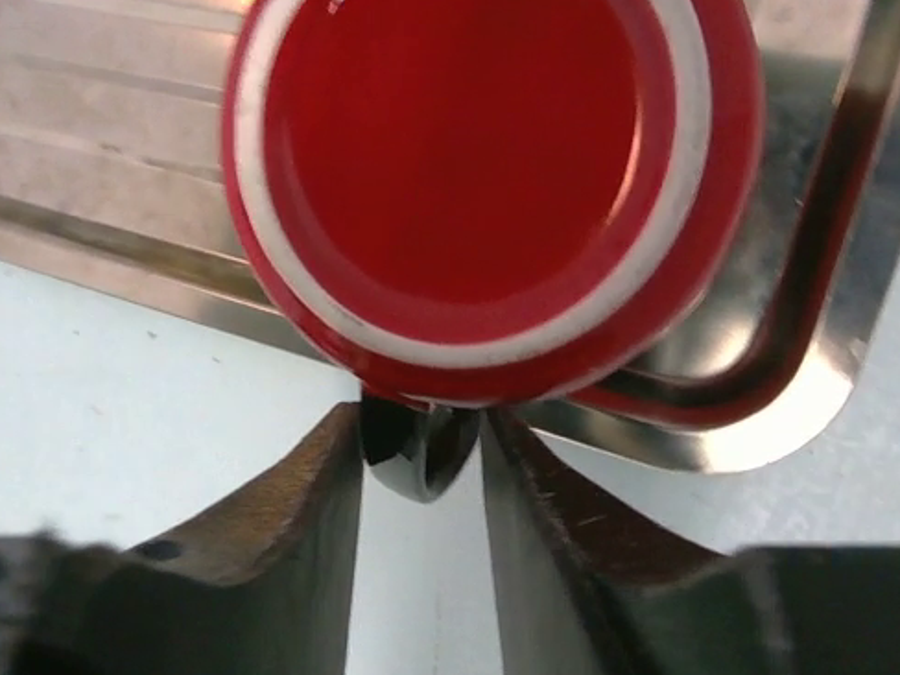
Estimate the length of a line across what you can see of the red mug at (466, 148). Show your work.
Actual size ≈ 8.5 cm
Endpoints: (224, 148), (758, 148)
Size in the image = 758 - 224 = 534 px
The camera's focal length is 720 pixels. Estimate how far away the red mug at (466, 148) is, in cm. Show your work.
Depth = focal length × actual size / size in the image = 720 × 8.5 / 534 = 11.5 cm
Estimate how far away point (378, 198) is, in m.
0.121
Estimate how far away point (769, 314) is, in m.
0.167
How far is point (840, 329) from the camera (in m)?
0.157
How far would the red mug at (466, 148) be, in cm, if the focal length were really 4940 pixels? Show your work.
Depth = focal length × actual size / size in the image = 4940 × 8.5 / 534 = 78.6 cm
